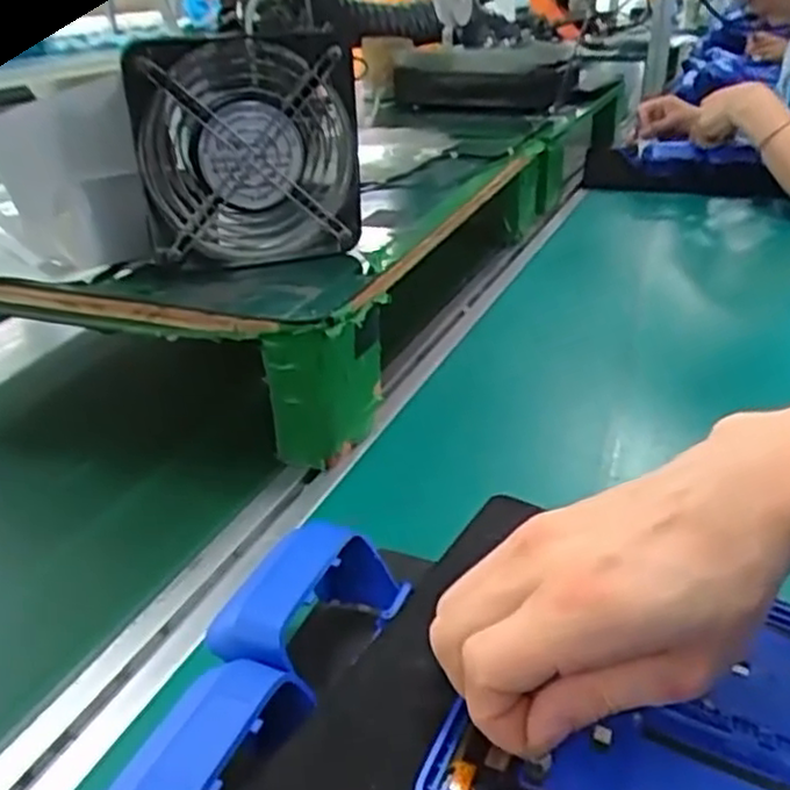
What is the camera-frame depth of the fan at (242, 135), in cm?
52.4
